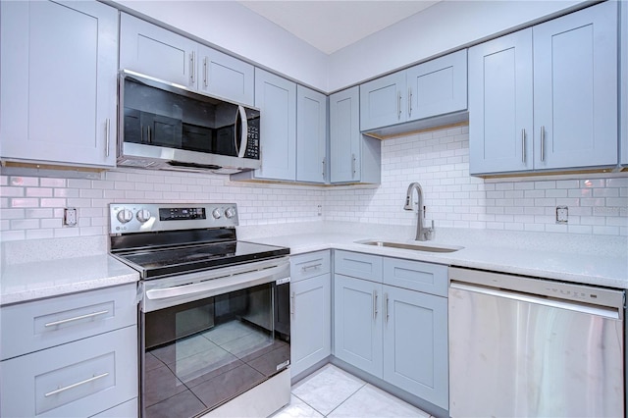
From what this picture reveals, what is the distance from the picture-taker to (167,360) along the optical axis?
131 centimetres

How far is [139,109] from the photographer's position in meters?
1.53

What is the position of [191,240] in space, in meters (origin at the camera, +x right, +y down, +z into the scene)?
(-0.84, 0.22, 2.01)

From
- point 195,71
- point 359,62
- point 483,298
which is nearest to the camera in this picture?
point 483,298

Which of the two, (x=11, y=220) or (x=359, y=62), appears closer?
(x=11, y=220)

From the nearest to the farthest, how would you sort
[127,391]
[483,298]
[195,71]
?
[127,391] < [483,298] < [195,71]

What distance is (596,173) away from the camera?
1.70 meters

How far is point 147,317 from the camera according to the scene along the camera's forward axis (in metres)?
1.25

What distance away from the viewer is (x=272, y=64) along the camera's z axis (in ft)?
7.32

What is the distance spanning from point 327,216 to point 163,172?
5.54 feet

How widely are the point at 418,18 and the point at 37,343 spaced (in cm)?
277

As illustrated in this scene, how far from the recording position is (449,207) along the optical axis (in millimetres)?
2299

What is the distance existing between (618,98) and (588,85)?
14 cm

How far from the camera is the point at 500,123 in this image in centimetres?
179

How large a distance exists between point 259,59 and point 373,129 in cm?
102

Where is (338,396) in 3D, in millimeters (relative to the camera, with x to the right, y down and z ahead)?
(157, 1230, 1923)

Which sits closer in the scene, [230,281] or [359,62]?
[230,281]

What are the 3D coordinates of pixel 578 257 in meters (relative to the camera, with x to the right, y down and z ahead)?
(1.47, 0.27, 1.63)

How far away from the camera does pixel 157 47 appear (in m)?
1.66

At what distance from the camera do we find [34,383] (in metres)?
1.03

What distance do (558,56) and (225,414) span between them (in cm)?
262

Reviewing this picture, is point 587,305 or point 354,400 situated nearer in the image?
point 587,305

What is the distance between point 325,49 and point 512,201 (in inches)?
78.2
